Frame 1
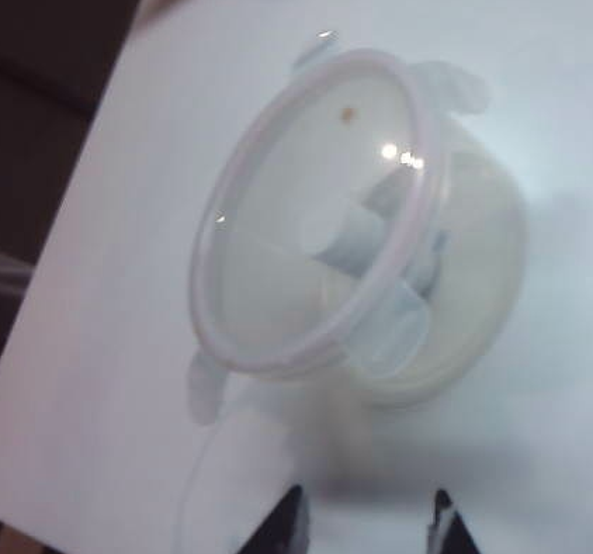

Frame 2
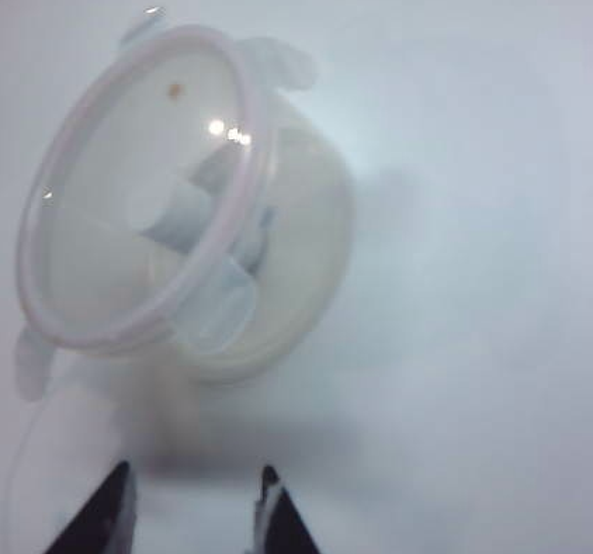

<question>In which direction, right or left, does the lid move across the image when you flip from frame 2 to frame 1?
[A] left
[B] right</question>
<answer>B</answer>
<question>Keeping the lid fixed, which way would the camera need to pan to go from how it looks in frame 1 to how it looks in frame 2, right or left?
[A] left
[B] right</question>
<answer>B</answer>
